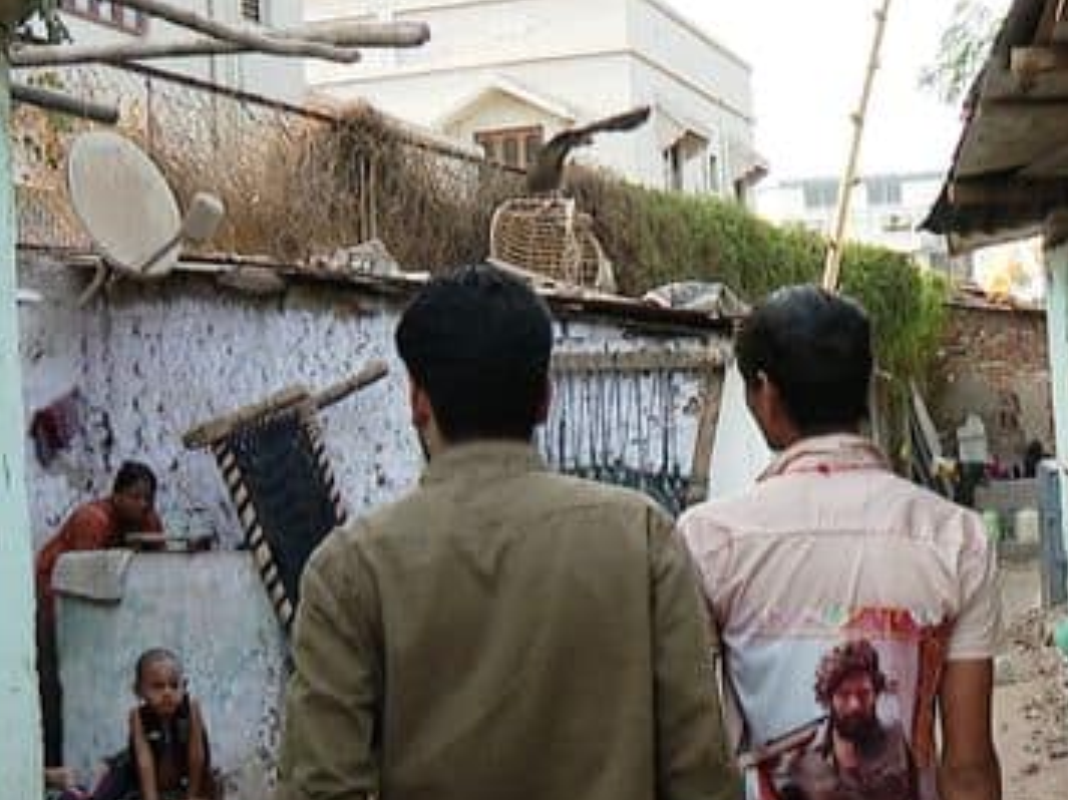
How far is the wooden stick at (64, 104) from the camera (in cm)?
550.4
